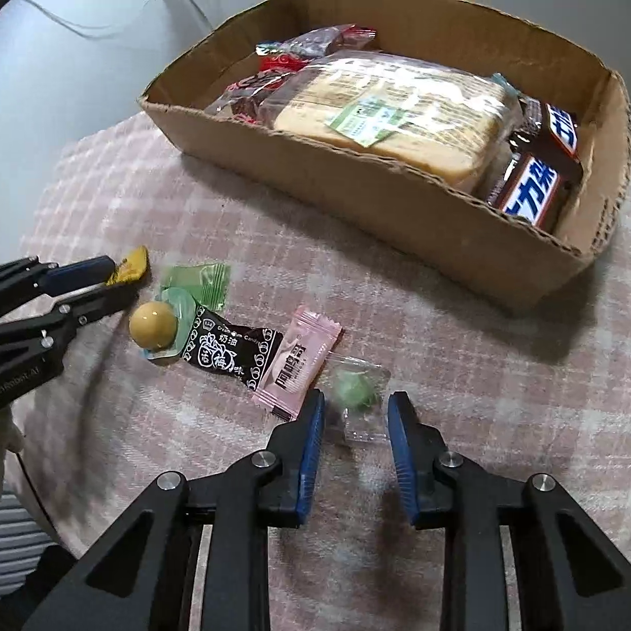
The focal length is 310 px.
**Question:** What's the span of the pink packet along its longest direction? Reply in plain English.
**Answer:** The object referred to as the pink packet is roughly 4.8 centimeters long.

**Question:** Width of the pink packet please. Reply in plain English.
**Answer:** From the image, the width of the pink packet is estimated at 2.0 centimeters.

